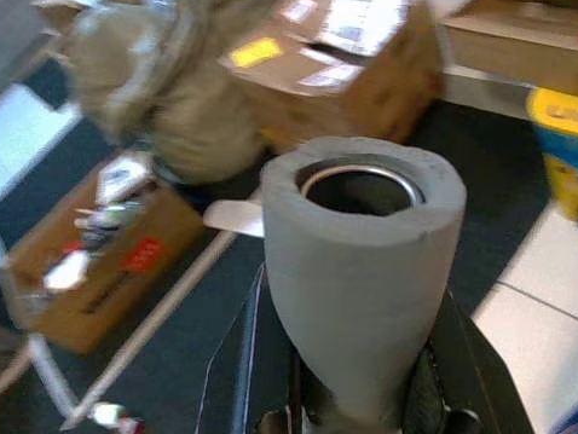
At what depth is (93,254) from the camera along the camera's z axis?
123.1 centimetres

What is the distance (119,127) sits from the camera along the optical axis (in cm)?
114.7

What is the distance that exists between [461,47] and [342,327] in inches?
31.63

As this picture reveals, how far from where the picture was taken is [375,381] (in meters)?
0.072

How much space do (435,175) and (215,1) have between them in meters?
1.151

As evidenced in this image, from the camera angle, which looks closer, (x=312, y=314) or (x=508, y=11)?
(x=312, y=314)

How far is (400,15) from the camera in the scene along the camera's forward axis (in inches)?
36.32

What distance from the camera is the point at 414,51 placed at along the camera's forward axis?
0.955m

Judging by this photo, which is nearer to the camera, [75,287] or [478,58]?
[478,58]

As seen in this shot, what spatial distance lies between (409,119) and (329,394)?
40.63 inches

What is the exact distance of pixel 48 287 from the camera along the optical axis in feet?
3.846

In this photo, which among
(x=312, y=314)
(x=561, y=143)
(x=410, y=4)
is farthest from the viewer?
(x=410, y=4)

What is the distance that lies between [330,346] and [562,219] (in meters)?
0.937

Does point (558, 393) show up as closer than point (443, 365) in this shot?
No

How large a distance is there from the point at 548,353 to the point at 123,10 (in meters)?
1.162

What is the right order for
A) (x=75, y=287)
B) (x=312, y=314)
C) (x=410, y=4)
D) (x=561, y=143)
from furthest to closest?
(x=75, y=287) → (x=410, y=4) → (x=561, y=143) → (x=312, y=314)

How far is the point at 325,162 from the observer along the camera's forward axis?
73 millimetres

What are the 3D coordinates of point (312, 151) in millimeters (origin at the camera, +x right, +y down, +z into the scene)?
(4, -10, 76)

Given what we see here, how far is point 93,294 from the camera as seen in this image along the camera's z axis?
119.3cm

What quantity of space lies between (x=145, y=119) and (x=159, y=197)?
19.1cm

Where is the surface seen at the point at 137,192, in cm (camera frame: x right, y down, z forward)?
(-41.1, -6.7, 133.2)

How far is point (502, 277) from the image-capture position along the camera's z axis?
34.01 inches

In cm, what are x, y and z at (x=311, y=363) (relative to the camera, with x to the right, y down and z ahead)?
(0.3, 2.1, 7.1)
